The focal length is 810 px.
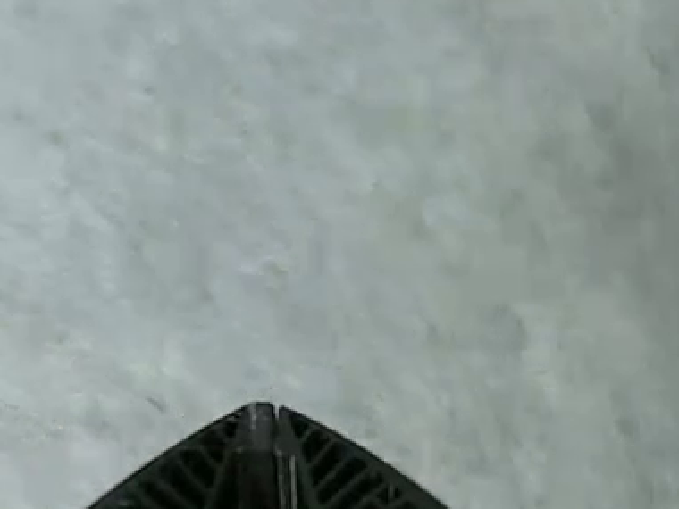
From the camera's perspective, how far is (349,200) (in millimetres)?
276

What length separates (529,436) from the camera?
27.0 cm

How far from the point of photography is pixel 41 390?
27.9 centimetres

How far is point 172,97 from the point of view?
11.06 inches

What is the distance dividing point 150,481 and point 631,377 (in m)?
0.203

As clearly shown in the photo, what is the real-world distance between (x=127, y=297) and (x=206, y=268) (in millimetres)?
29

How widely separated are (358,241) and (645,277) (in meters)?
0.094

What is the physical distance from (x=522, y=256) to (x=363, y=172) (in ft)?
0.196

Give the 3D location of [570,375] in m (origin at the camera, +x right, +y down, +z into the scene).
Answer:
(0.076, 0.040, 0.270)

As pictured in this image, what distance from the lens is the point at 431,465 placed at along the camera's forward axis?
0.272 m

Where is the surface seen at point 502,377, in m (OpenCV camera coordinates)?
(0.054, 0.041, 0.271)

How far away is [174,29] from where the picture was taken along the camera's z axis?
282mm

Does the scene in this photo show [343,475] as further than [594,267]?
No

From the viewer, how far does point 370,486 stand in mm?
109

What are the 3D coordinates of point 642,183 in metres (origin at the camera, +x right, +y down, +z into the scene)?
(0.098, -0.023, 0.271)

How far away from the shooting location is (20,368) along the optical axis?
28.0cm

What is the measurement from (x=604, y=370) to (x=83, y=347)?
17.7cm

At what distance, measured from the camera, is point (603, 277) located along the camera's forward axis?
0.271 m

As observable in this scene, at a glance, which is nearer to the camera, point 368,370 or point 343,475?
point 343,475

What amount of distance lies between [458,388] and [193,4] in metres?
0.159
